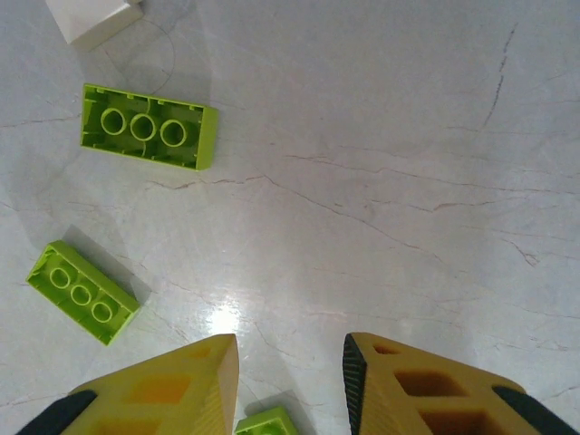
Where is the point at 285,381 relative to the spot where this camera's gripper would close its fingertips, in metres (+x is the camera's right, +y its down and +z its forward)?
(-0.002, 0.064, 0.123)

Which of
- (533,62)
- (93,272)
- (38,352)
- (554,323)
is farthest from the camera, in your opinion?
(38,352)

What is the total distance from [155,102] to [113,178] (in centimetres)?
5.6

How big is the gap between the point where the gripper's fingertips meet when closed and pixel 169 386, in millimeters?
33

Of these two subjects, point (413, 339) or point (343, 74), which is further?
point (413, 339)

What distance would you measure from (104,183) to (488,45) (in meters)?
0.214

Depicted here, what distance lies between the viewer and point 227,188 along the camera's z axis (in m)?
0.197

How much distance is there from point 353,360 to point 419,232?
121 mm

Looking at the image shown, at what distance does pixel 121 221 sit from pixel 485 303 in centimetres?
20.9

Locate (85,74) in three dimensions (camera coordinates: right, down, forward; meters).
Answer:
(-0.111, -0.080, 0.195)

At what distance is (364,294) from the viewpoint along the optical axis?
198 mm

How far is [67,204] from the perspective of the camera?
0.213 meters

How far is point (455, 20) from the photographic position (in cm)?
16.5

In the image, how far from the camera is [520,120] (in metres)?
0.169

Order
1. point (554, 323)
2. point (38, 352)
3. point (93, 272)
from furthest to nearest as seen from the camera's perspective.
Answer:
point (38, 352) → point (93, 272) → point (554, 323)

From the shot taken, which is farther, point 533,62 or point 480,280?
point 480,280

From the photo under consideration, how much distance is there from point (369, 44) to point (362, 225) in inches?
3.54

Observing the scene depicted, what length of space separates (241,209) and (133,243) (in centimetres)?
7.1

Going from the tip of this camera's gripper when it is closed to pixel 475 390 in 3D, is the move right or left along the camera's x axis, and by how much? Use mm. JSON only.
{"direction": "right", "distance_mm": 32}

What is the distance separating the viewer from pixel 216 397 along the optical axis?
6.7cm

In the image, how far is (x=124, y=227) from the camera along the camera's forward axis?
210 mm

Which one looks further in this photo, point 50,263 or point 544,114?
point 50,263

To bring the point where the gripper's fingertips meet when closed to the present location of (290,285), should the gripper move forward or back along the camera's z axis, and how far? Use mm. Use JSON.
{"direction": "forward", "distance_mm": 110}

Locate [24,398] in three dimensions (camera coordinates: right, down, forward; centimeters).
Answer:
(-18.3, 12.6, 24.8)

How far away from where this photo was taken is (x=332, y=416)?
21.6 cm

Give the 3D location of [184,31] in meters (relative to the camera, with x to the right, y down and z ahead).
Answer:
(-0.053, -0.097, 0.183)

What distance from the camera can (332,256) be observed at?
0.196m
